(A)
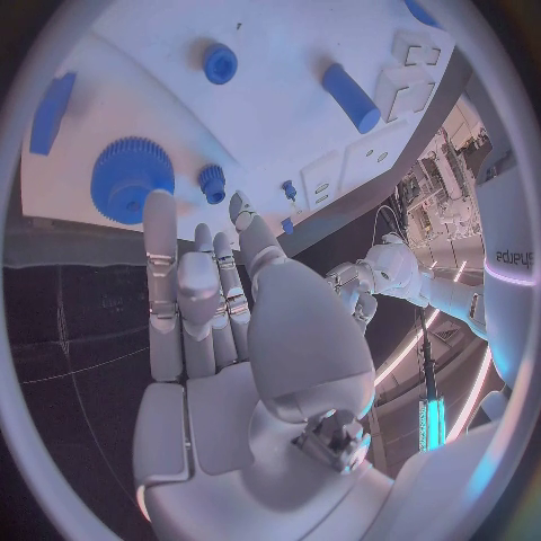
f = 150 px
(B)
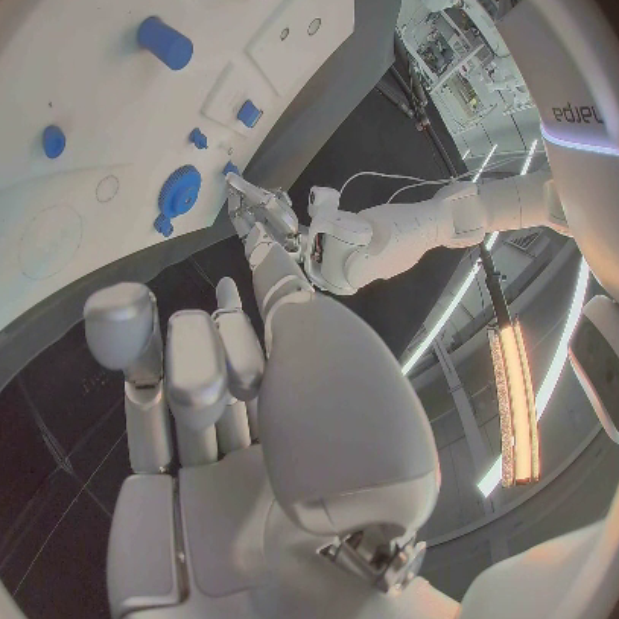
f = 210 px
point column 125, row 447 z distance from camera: 427 millimetres
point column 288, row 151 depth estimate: 446 millimetres
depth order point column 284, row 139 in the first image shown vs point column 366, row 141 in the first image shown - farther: point column 366, row 141 in the first image shown
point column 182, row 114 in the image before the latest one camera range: 63 millimetres
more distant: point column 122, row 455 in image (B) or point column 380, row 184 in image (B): point column 380, row 184 in image (B)
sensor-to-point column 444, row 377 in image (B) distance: 2429 millimetres
